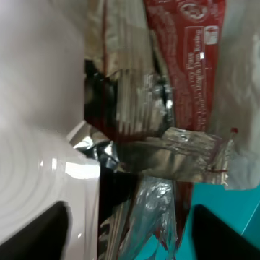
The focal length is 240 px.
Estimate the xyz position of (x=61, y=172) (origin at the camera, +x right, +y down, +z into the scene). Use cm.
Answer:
(-3.7, 2.3, 12.7)

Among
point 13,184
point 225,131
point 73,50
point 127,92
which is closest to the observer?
point 127,92

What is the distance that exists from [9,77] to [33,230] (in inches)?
2.82

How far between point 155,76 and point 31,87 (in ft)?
0.227

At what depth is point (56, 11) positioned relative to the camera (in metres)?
0.100

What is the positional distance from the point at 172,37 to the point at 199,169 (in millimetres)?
42

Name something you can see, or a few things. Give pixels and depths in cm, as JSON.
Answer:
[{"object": "snack wrapper", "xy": [183, 79], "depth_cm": 7.1}]

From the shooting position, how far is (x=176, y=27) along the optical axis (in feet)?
0.230

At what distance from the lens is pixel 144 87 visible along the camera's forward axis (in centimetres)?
6.3

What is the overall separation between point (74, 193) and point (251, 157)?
0.092 meters

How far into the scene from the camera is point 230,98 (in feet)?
0.261

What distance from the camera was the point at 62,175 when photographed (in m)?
0.127

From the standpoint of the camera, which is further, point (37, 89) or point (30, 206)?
point (30, 206)

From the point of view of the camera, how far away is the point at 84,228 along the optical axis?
0.454 feet

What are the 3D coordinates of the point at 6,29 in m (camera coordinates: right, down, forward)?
(-0.052, -0.042, 0.098)

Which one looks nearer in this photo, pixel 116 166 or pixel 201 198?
pixel 116 166

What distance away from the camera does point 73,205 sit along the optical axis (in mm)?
134

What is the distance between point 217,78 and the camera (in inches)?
3.21
